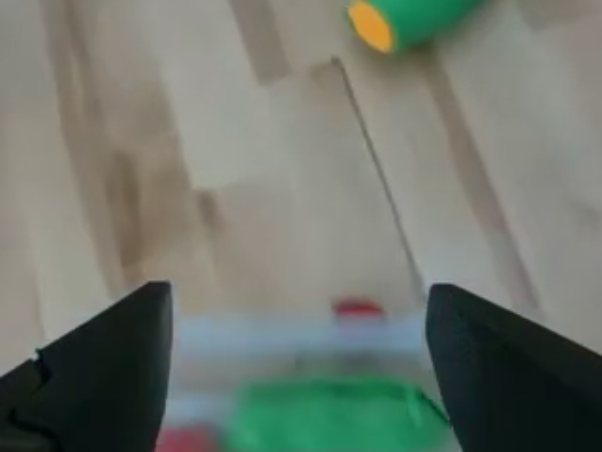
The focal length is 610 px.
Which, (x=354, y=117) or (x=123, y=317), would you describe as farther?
(x=354, y=117)

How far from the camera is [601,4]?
1.187ft

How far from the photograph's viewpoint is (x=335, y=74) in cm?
36.9

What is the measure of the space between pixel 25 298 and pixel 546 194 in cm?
30.0

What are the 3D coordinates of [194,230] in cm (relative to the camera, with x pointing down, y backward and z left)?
(0.2, -35.2, 6.2)

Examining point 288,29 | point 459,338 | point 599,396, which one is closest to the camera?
point 599,396

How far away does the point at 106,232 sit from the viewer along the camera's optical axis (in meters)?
0.36

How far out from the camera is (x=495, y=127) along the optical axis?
34.9 centimetres

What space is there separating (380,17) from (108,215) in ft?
0.63

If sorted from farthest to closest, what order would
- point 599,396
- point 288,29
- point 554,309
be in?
point 288,29, point 554,309, point 599,396

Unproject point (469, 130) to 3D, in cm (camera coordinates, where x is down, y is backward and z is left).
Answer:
(-5.4, -35.0, -9.4)

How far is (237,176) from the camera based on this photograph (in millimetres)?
358

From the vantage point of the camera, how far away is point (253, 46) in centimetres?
38.1

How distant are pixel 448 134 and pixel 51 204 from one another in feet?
0.79

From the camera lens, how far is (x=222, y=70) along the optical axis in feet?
1.24

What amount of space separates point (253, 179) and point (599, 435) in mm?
300

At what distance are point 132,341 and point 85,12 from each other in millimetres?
384

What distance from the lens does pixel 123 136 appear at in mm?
375

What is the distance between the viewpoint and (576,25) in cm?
36.0

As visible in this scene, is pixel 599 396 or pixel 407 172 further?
pixel 407 172

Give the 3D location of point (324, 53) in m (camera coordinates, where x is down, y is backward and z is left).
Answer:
(-0.106, -0.374, -0.014)

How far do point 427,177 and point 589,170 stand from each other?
0.274ft

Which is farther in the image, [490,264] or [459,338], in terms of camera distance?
[490,264]
